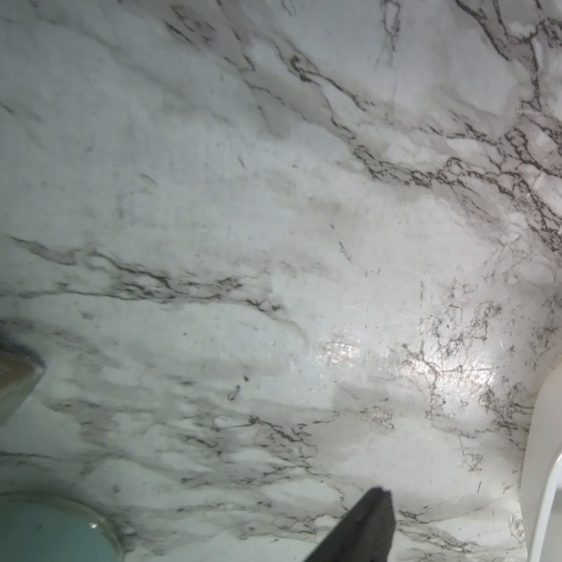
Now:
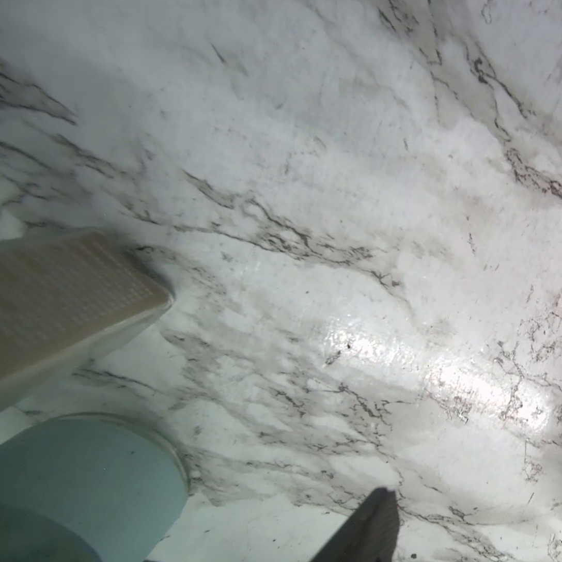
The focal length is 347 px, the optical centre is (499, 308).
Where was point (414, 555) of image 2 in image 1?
hidden
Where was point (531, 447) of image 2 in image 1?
[466, 439]
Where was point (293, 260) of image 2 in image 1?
[159, 305]
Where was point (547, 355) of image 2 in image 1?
[457, 348]
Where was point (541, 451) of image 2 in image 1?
[477, 440]
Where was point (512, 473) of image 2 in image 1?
[454, 467]
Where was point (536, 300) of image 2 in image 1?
[430, 295]
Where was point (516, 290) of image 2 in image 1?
[406, 290]
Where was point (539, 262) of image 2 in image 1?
[422, 257]
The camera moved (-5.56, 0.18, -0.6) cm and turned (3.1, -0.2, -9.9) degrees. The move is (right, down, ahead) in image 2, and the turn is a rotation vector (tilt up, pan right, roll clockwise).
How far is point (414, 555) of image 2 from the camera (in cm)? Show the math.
In image 1: hidden, so can't triangulate
Depth: about 24.5 cm
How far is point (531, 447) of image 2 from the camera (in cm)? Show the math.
In image 1: (466, 439)
Lens distortion: small, but non-square pixels can throw off triangulation
Depth: about 22.5 cm
